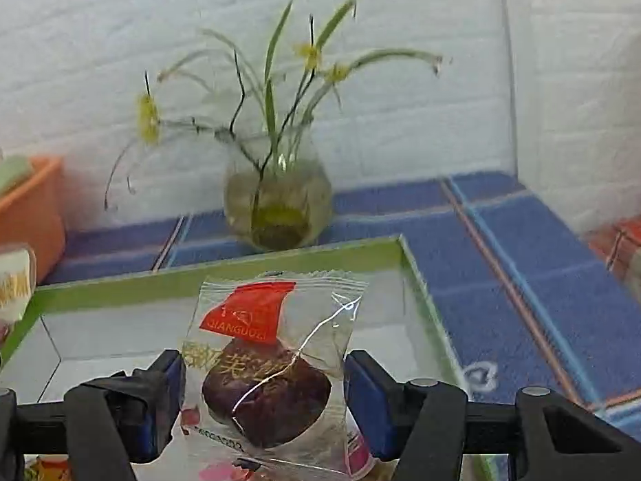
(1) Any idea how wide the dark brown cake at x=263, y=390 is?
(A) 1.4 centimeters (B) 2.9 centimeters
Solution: B
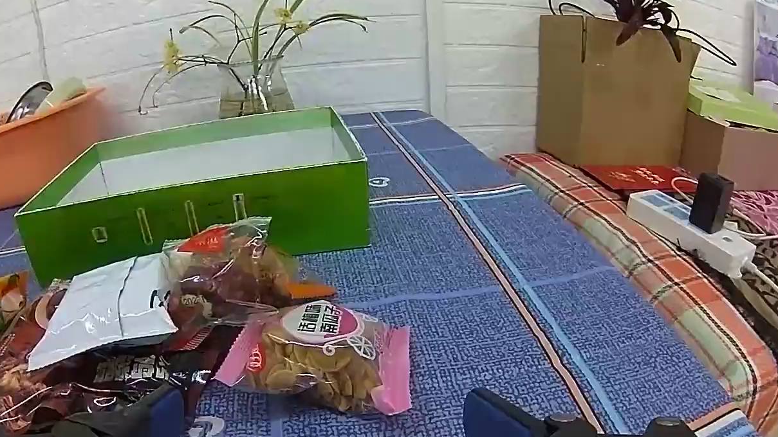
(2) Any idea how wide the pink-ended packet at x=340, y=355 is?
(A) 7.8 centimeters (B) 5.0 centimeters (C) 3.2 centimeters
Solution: B
